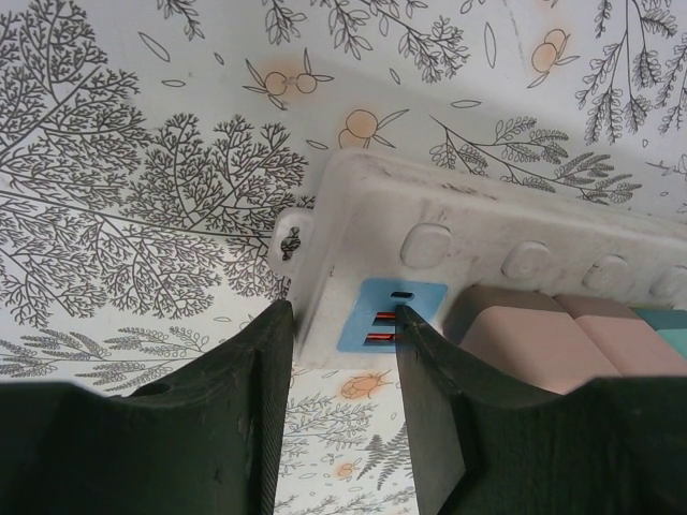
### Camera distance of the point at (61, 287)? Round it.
It's 6 in away.

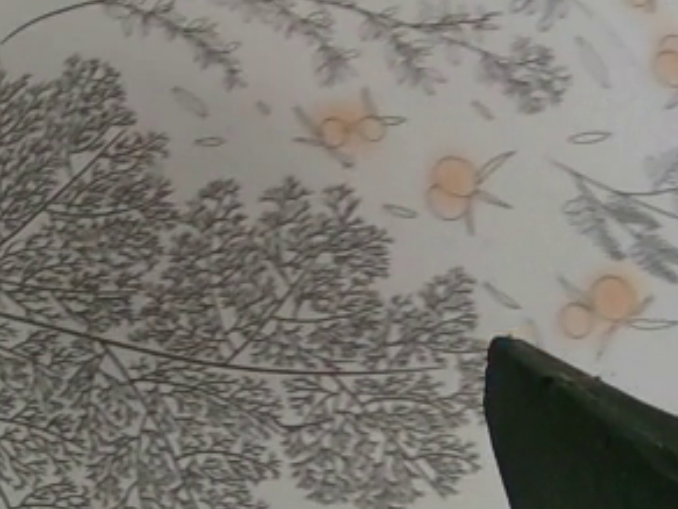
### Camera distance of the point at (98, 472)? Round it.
It's 7 in away.

